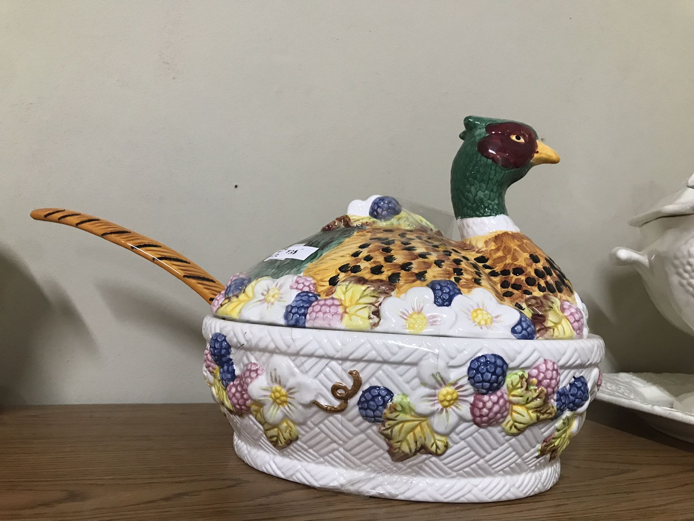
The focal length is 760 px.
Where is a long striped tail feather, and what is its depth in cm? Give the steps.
Position in the image: (138, 248)
Endpoints: (34, 210), (222, 288)
Apparent size = √((222 - 34)² + (288 - 210)²) = 204 px
True size ≈ 19.4 cm
Depth = focal length × true size / apparent size = 760 × 19.4 / 204 = 72.3 cm
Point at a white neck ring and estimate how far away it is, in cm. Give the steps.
Position in the image: (485, 225)
Endpoints: (458, 228), (514, 223)
Apparent size = √((514 - 458)² + (228 - 223)²) = 56 px
True size ≈ 4.9 cm
Depth = focal length × true size / apparent size = 760 × 4.9 / 56 = 66.5 cm
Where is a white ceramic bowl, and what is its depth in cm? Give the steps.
Position in the image: (400, 371)
Endpoints: (213, 394), (575, 433)
Apparent size = √((575 - 213)² + (433 - 394)²) = 364 px
True size ≈ 27.4 cm
Depth = focal length × true size / apparent size = 760 × 27.4 / 364 = 57.2 cm
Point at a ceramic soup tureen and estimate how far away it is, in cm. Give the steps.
Position in the image: (402, 341)
Endpoints: (36, 216), (602, 346)
Apparent size = √((602 - 36)² + (346 - 216)²) = 581 px
True size ≈ 44.2 cm
Depth = focal length × true size / apparent size = 760 × 44.2 / 581 = 57.8 cm
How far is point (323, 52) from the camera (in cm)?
87.3
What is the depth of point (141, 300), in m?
0.837
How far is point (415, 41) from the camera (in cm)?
90.3
